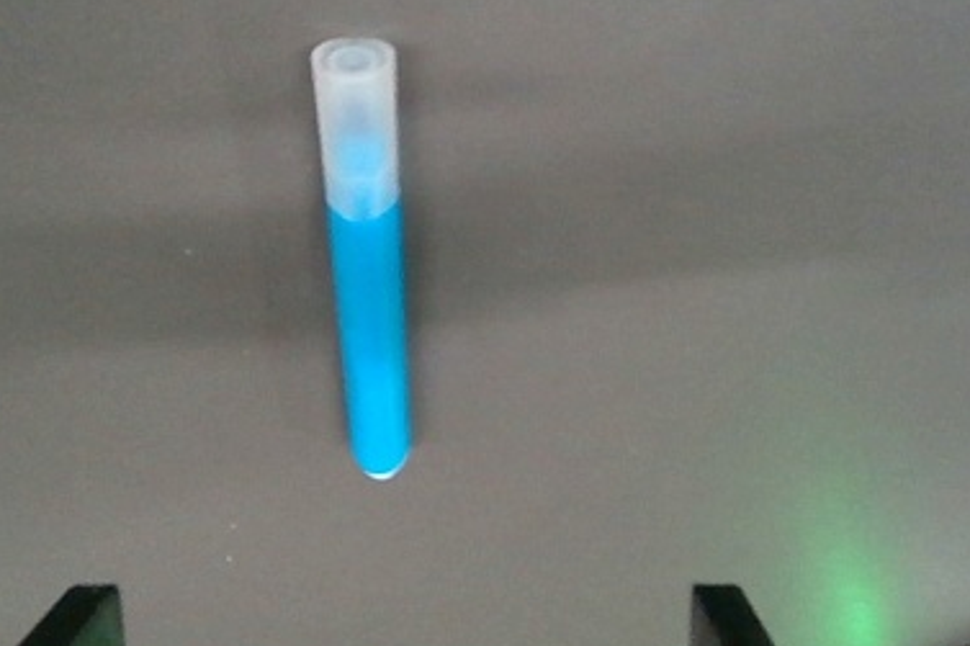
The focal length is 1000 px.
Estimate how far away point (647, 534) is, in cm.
33.3
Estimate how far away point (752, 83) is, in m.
0.21
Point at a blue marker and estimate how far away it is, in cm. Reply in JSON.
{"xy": [351, 68], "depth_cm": 19.6}
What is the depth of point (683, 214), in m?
0.23
